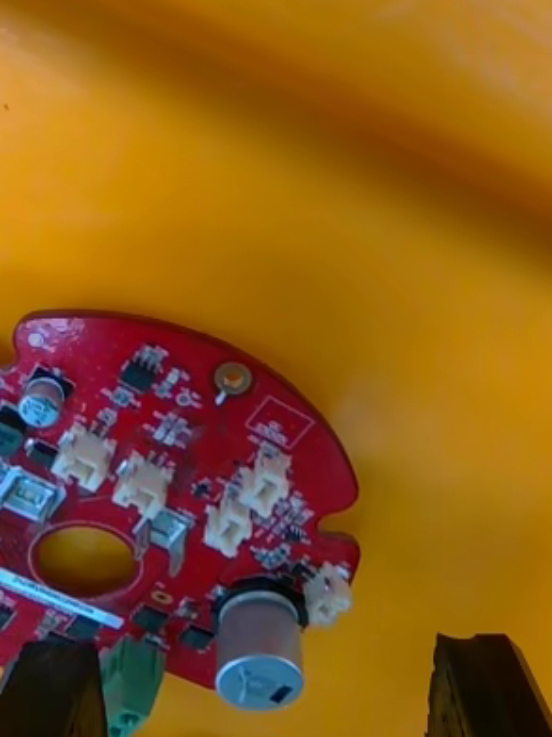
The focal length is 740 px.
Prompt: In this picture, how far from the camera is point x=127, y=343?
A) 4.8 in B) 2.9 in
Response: A

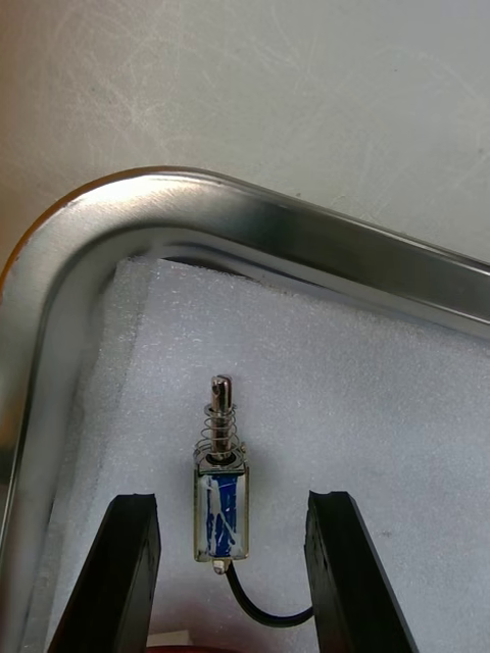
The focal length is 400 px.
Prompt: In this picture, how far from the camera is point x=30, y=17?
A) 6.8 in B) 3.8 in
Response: B

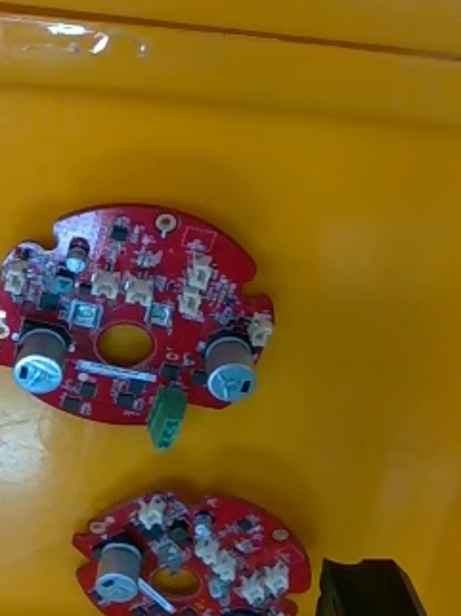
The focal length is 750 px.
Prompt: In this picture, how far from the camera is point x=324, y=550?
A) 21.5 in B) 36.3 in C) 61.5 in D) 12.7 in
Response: D

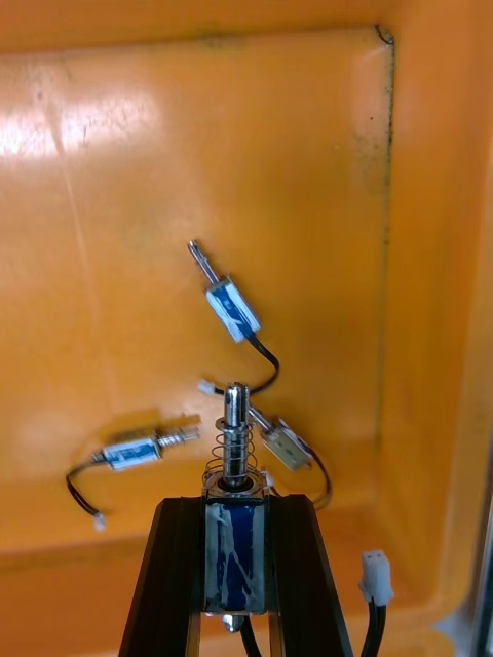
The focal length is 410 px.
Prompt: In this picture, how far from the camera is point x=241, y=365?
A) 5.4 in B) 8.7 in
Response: B

